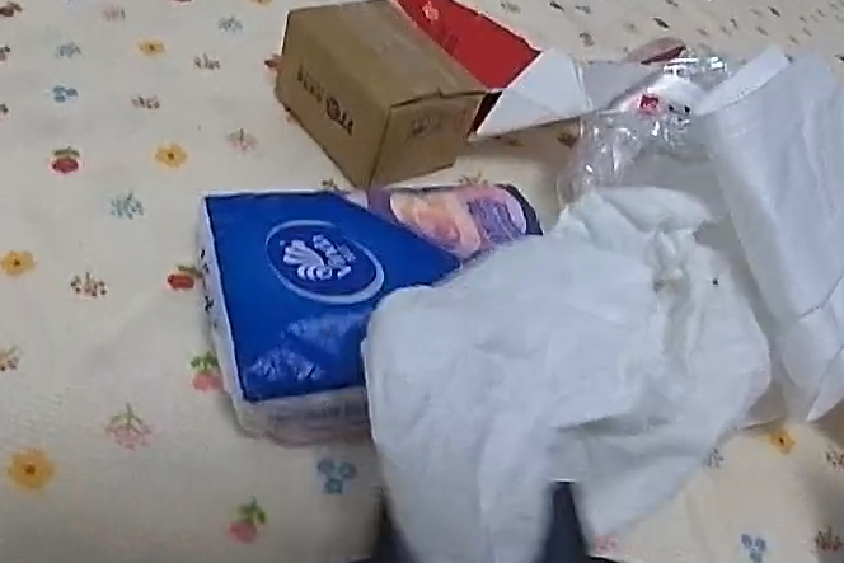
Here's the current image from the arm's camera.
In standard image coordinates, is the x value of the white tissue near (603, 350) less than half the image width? no
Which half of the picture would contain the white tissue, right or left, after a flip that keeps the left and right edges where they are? right
